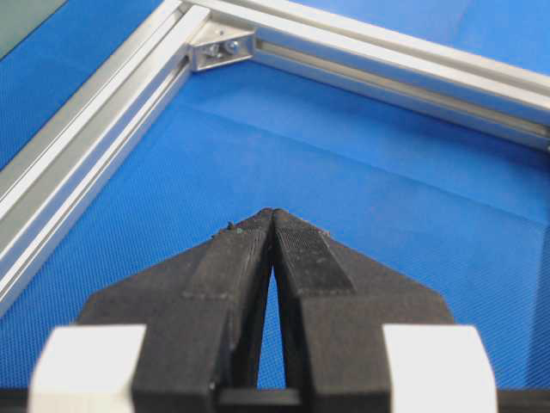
[INFO] the surface at (275, 172) depth estimate: 28.4 centimeters
[INFO] Euclidean the surface at (275, 172)–the surface at (30, 137): 13.2 centimeters
[INFO] the surface at (117, 301) to the surface at (514, 126) straight line: 27.8 centimeters
